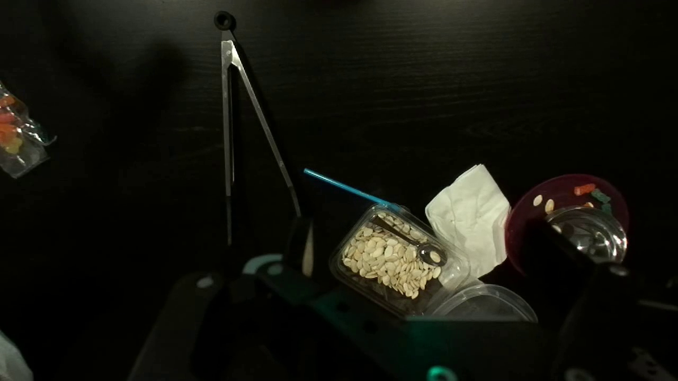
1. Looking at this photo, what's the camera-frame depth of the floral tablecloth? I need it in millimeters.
not in this picture
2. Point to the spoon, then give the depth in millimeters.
(411,240), 600 millimeters
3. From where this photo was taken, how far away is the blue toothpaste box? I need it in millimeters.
not in frame
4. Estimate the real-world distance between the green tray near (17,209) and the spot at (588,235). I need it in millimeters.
not visible
